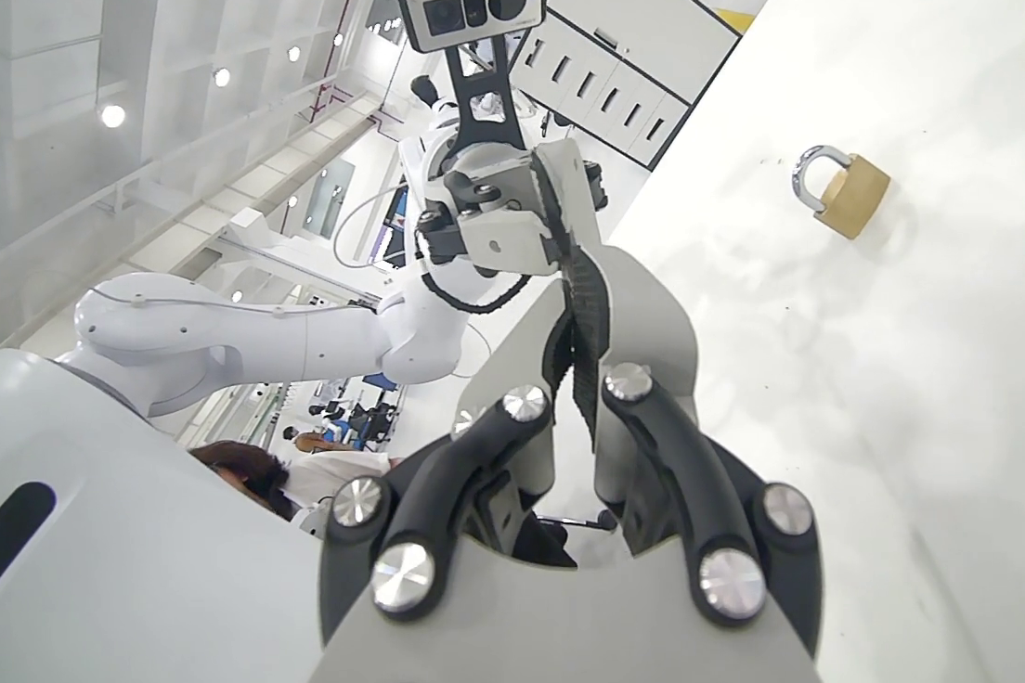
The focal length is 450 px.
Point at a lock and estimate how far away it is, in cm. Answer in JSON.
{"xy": [852, 194], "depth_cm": 26.5}
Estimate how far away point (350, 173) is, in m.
5.809
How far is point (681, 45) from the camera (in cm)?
191.8
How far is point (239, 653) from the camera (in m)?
0.266
